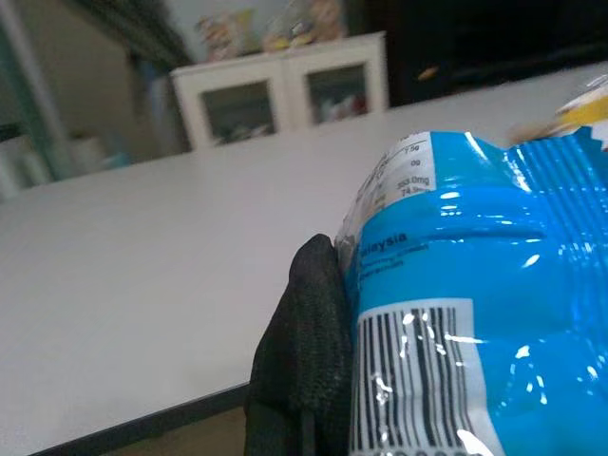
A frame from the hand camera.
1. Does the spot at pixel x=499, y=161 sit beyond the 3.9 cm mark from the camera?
Yes.
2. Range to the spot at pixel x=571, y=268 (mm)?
It's roughly 61 mm from the lens.
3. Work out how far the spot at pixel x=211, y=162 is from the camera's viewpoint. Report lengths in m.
Close to 0.715 m.
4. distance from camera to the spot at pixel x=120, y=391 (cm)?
Estimated at 22.6 cm.
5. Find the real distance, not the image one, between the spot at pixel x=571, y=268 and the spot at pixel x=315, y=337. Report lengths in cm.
That's roughly 4.3 cm.
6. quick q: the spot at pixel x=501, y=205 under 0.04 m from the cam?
No.
